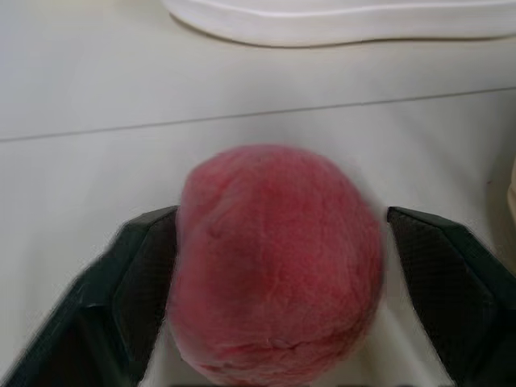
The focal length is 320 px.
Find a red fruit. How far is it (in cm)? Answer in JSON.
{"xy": [275, 290], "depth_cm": 6.9}
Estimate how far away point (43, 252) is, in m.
0.119
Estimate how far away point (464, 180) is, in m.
0.139
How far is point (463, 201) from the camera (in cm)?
13.2
